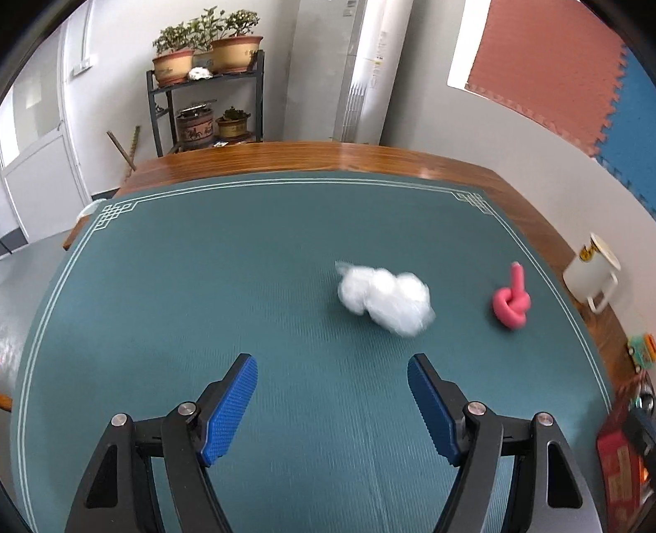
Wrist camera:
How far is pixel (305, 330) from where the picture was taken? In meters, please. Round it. It's roughly 0.20 m from the lens.
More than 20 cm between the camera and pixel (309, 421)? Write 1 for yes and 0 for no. 0
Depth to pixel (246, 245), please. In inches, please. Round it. Close to 10 in.
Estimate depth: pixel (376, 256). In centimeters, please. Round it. Approximately 27 cm.
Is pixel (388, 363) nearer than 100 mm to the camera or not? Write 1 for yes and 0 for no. 0
